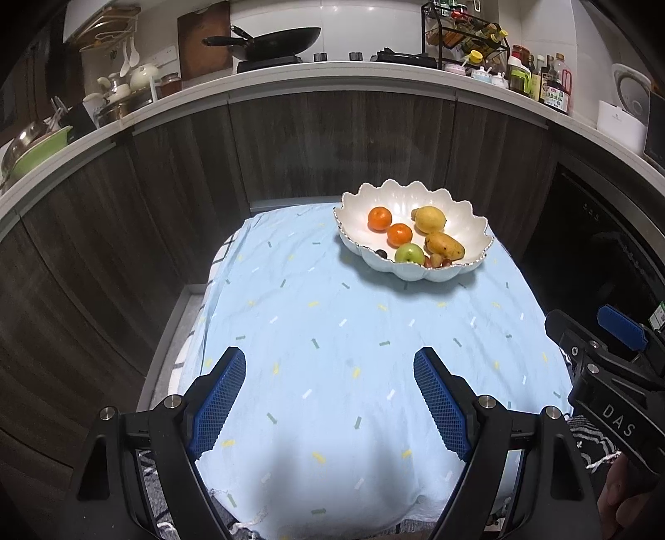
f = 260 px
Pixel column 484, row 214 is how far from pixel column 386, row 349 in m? 0.682 m.
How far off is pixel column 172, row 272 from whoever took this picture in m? 0.879 m.
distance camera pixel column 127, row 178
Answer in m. 0.570 m.
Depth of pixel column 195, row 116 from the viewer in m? 0.511 m.
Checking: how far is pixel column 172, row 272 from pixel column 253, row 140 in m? 0.616 m.
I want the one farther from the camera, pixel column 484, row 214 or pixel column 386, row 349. Pixel column 484, row 214.
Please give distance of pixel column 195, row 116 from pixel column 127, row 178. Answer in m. 0.308 m.
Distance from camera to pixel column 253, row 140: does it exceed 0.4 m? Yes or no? Yes.
